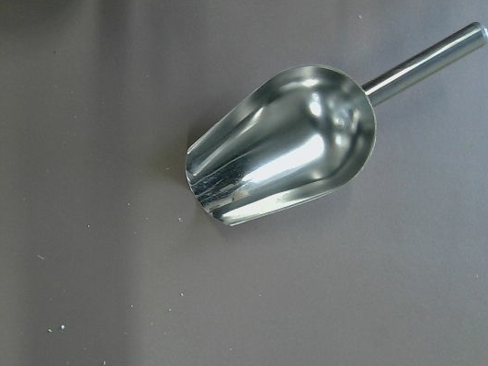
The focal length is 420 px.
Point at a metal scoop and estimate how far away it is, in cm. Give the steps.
Position in the image: (299, 137)
Opposite edges: (304, 66), (370, 152)
Span in pixels = sqrt((370 - 304)^2 + (152 - 66)^2) = 108 px
Physical span: about 8.1 cm
Depth = focal length * physical span / span in pixels = 420 * 8.1 / 108 = 31.5 cm
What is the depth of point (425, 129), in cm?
35.8
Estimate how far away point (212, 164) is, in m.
0.34
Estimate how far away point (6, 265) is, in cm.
35.0
